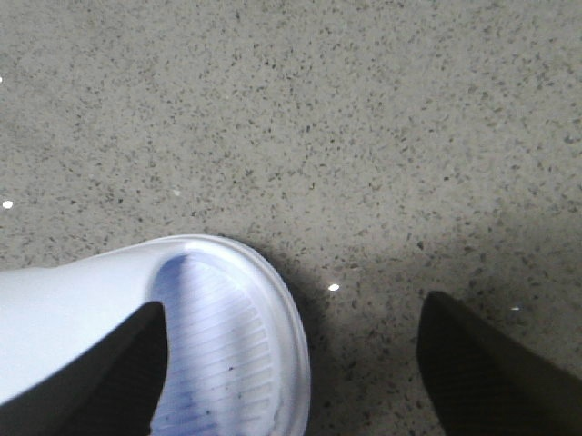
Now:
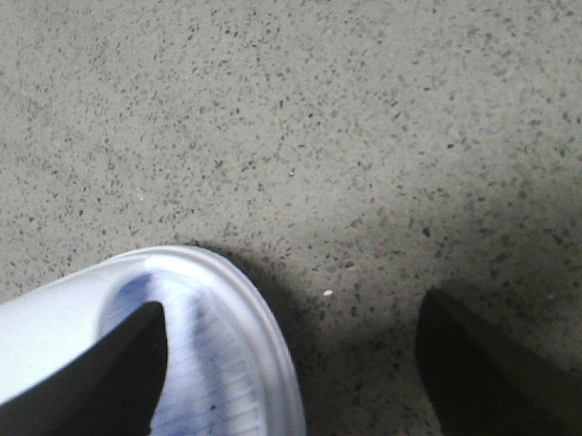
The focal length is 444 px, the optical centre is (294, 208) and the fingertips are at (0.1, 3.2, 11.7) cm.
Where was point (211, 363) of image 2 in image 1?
[233, 333]
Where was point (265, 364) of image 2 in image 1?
[283, 335]
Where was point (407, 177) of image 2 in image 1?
[409, 200]
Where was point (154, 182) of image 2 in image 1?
[190, 181]
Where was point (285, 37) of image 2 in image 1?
[316, 74]
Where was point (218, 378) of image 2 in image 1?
[239, 345]
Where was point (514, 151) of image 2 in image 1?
[497, 188]
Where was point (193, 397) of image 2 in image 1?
[213, 361]
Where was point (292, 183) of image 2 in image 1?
[311, 194]
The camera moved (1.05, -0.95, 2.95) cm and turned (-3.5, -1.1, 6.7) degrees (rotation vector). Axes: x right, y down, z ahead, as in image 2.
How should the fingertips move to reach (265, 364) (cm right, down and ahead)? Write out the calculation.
Match in image 1: (283, 335)
Lens distortion: small
Corrected for the turn = (283, 335) rotated by (3.5, 1.1, -6.7) degrees = (305, 306)
Shift in y = 306 − 364 = -58 px
Pixels from centre = 306 − 208 = 98 px
Depth = (focal length × move down − pixels from centre × move ahead) / shift = (444 × (-0.95) − 98 × 2.95) / (-58) = (-421.8 − 289.1) / (-58) = -710.9 / (-58) = 12.3 cm
Right of the camera = (x − centre x) × depth / focal length = (265 − 294) × 12.3 / 444 = -0.8 cm
Down from the camera = (y − centre y) × depth / focal length = (364 − 208) × 12.3 / 444 = 4.3 cm
From the fingertips = (right, down, depth) − fingertips = (-0.8, 4.3, 12.3) − (0.1, 3.2, 11.7) = (-0.9, 1.1, 0.6) cm
Between the fingers? maybe
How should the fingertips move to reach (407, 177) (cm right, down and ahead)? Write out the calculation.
Match in image 1: (409, 200)
Lens distortion: small
Corrected for the turn = (409, 200) rotated by (3.5, 1.1, -6.7) degrees = (415, 159)
Shift in y = 159 − 177 = -18 px
Pixels from centre = 159 − 208 = -49 px
Depth = (focal length × move down − pixels from centre × move ahead) / shift = (444 × (-0.95) − (-49) × 2.95) / (-18) = (-421.8 − (-144.55)) / (-18) = -277.25 / (-18) = 15.4 cm
Right of the camera = (x − centre x) × depth / focal length = (407 − 294) × 15.4 / 444 = 3.9 cm
Down from the camera = (y − centre y) × depth / focal length = (177 − 208) × 15.4 / 444 = -1.1 cm
From the fingertips = (right, down, depth) − fingertips = (3.9, -1.1, 15.4) − (0.1, 3.2, 11.7) = (3.8, -4.3, 3.7) cm
Between the fingers? no
